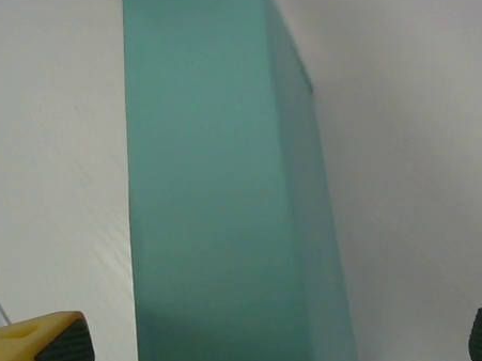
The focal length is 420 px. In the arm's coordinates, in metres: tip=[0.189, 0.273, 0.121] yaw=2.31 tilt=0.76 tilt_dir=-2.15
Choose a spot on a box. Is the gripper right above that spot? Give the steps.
Box: at (222, 215)
Going straight down, the gripper lands at: (283, 329)
Offset right in the picture ≈ -0.012 m
Offset up in the picture ≈ 0.024 m
Picture right, in the arm's axes = (cos(yaw), sin(yaw)) = (cos(2.31), sin(2.31)) = (-0.674, 0.739)
Picture up, in the arm's axes = (-sin(yaw), cos(yaw)) = (-0.739, -0.674)
Move = offset right · picture right + offset up · picture up = -0.012 · (-0.674, 0.739) + 0.024 · (-0.739, -0.674) = (-0.010, -0.025) m
New position = tip + move = (0.189, 0.273) + (-0.010, -0.025) = (0.179, 0.248) m
Distance to move = √((-0.010)² + (-0.025)²) = 0.027 m
Lined up (within 0.02 m)? 0.027 ≥ 0.02, so no
